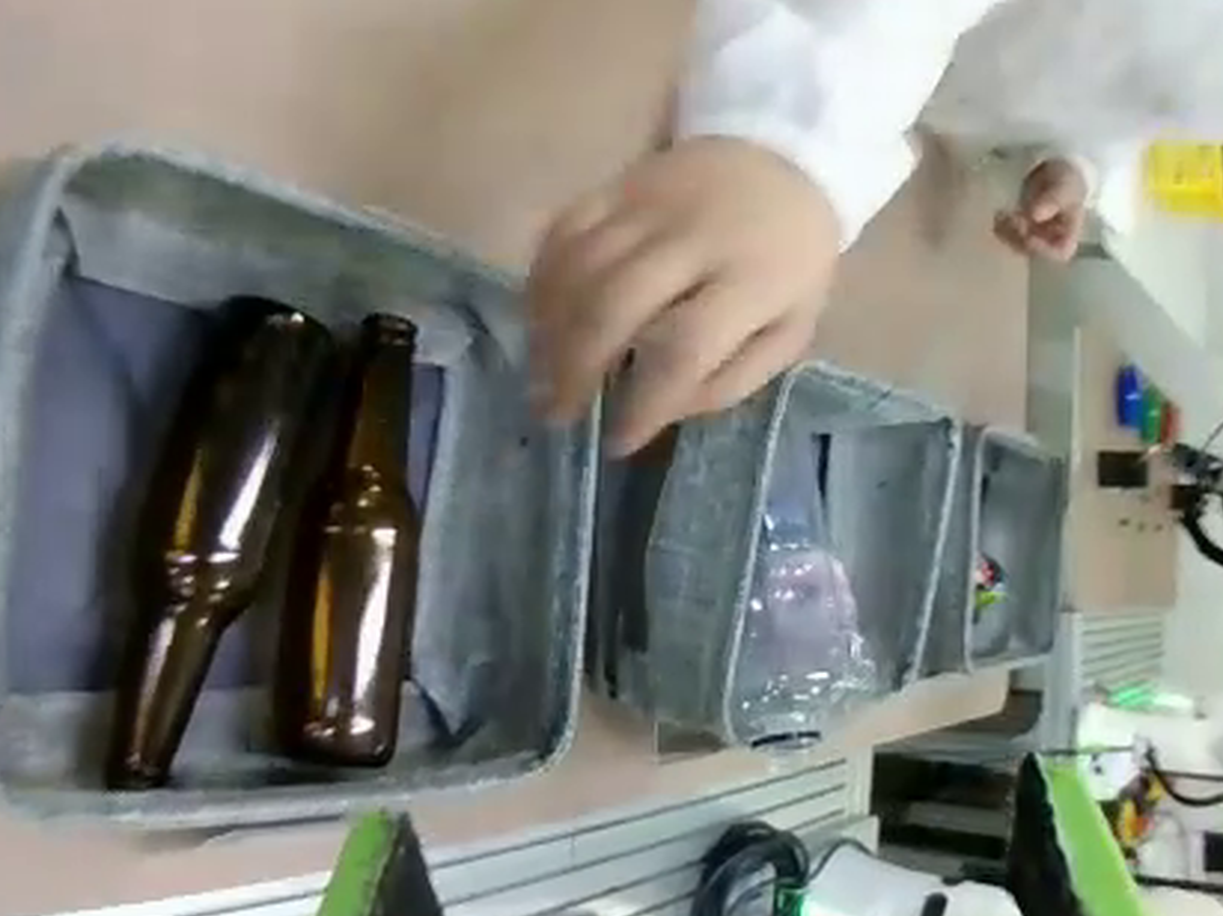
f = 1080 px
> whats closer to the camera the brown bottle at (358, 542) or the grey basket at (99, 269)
the grey basket
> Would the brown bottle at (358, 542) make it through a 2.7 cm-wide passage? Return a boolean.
false
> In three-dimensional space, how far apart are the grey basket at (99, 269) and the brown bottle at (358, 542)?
15.5 cm
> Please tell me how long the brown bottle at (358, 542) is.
19.4 cm
